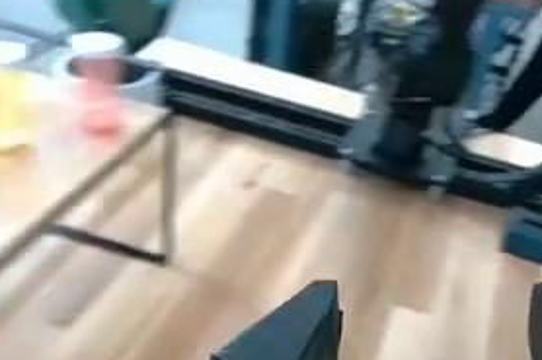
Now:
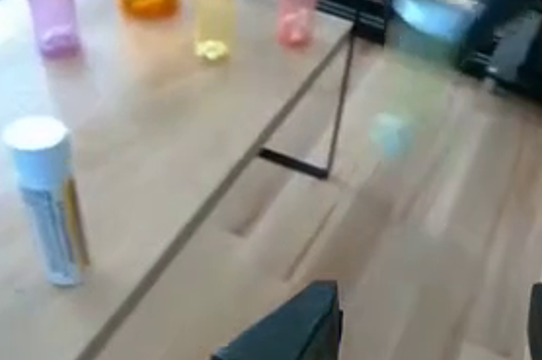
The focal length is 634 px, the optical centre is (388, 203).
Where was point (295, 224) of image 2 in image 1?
[125, 311]
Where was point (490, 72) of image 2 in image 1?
[343, 154]
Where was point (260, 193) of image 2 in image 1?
[89, 282]
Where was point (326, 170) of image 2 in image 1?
[163, 255]
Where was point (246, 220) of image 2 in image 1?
[70, 311]
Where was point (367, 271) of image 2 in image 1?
[197, 354]
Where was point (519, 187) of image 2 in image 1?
[365, 262]
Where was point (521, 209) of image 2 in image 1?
[365, 283]
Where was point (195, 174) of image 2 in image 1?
out of view
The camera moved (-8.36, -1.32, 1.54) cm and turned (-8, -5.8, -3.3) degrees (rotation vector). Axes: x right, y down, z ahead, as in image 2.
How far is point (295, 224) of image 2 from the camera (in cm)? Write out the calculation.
Same point in image 1: (125, 311)
Lens distortion: small
Corrected for the turn = (125, 311) rotated by (8, 5.8, 3.3) degrees = (197, 206)
Shift in x = 197 − 295 = -98 px
Pixels from centre = 197 − 388 = -191 px
Depth = (focal length × move right − pixels from centre × move ahead) ÷ shift = (634 × (-8.36) − (-191) × 1.54) ÷ (-98) = (-5300.24 − (-294.14)) ÷ (-98) = -5006.1 ÷ (-98) = 51.1 cm
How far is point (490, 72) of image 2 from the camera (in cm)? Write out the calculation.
Same point in image 1: (343, 154)
Lens distortion: small
Corrected for the turn = (343, 154) rotated by (8, 5.8, 3.3) degrees = (413, 63)
Shift in x = 413 − 490 = -77 px
Pixels from centre = 413 − 388 = 25 px
Depth = (focal length × move right − pixels from centre × move ahead) ÷ shift = (634 × (-8.36) − 25 × 1.54) ÷ (-77) = (-5300.24 − 38.5) ÷ (-77) = -5338.74 ÷ (-77) = 69.3 cm
